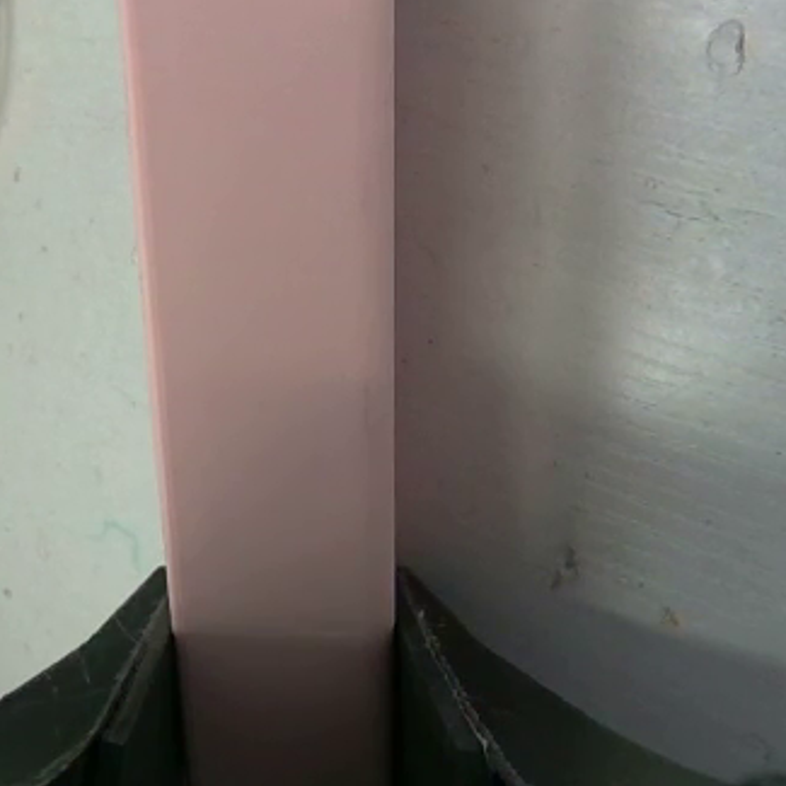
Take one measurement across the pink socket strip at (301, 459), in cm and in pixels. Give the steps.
Real size ≈ 2.6 cm
Endpoints: (161, 459), (394, 459)
Size in pixels = 394 − 161 = 233 px
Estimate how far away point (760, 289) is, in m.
0.096
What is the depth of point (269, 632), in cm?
11.1
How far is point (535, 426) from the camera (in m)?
0.120
